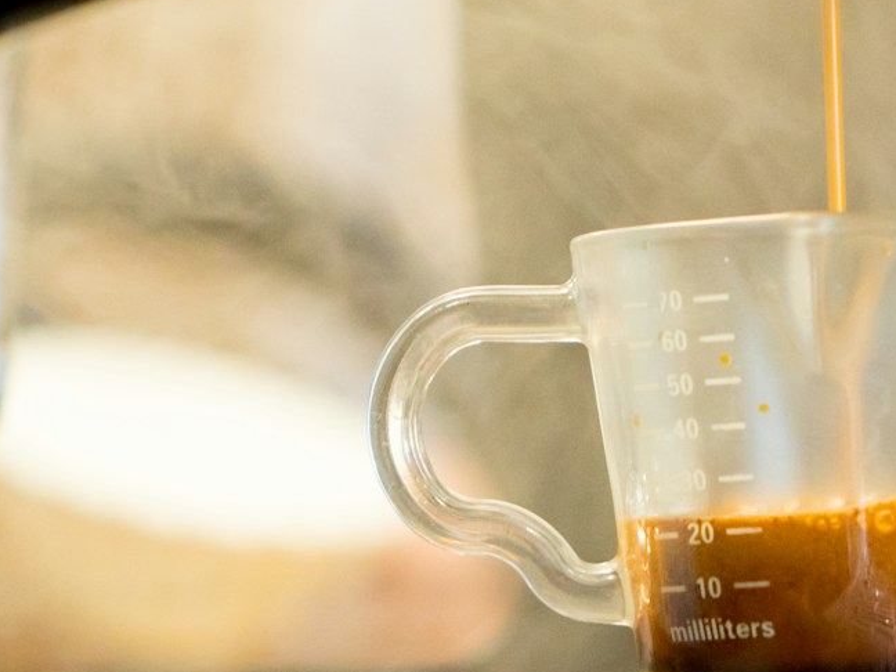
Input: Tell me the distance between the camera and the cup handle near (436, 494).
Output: ~47.8 centimetres
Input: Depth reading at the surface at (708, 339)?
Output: ~45.1 centimetres
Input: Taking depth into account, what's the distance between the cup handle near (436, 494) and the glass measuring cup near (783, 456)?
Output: ~5.0 centimetres
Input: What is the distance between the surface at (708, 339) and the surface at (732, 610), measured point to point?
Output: ~3.2 centimetres
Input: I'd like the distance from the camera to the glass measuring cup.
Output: ~44.7 centimetres
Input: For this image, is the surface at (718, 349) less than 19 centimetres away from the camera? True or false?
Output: false
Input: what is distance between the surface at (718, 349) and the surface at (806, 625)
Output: ~3.4 centimetres
